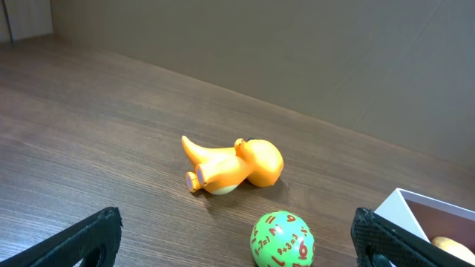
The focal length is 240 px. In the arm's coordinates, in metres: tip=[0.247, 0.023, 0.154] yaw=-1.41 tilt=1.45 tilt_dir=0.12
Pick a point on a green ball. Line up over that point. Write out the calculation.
Green ball: at (283, 245)
Where the gripper would land: below the picture
Offset right in the picture ≈ 0.077 m
Offset up in the picture ≈ 0.068 m
Picture right, in the arm's axes = (cos(yaw), sin(yaw)) = (cos(-1.41), sin(-1.41)) = (0.160, -0.987)
Picture up, in the arm's axes = (-sin(yaw), cos(yaw)) = (0.987, 0.160)
Move = offset right × picture right + offset up × picture up = 0.077 × (0.160, -0.987) + 0.068 × (0.987, 0.160) = (0.079, -0.065) m
Goal = tip + move = (0.247, 0.023) + (0.079, -0.065) = (0.326, -0.042) m
Length of the move = √(0.079² + (-0.065)²) = 0.102 m
Lined up before the move (within 0.02 m)? 0.102 ≥ 0.02, so no
